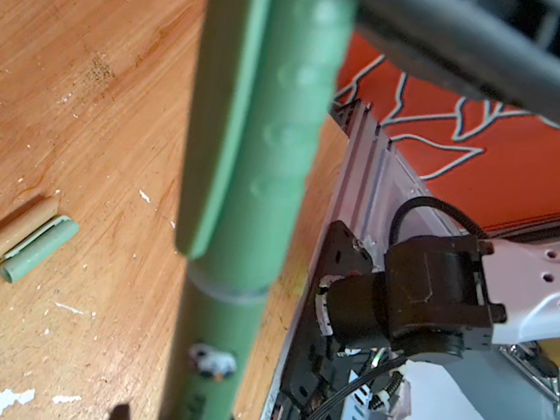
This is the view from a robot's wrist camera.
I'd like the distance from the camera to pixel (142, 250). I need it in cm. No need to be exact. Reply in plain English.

The range from the camera to pixel (142, 250) is 34 centimetres.

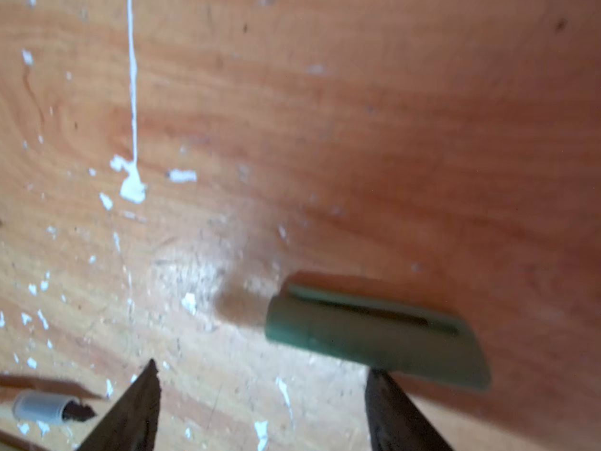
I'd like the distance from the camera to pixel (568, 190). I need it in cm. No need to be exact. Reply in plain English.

The range from the camera to pixel (568, 190) is 8 centimetres.

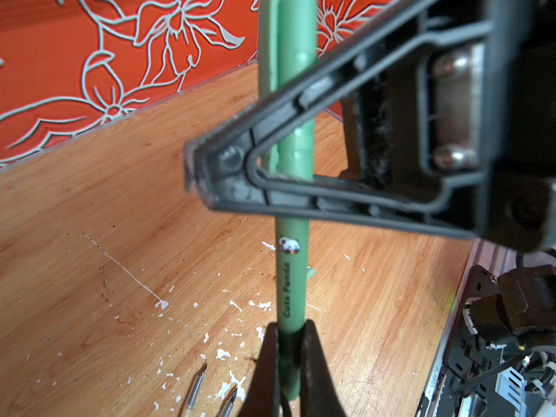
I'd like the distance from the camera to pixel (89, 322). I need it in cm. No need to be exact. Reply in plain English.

The range from the camera to pixel (89, 322) is 33 centimetres.

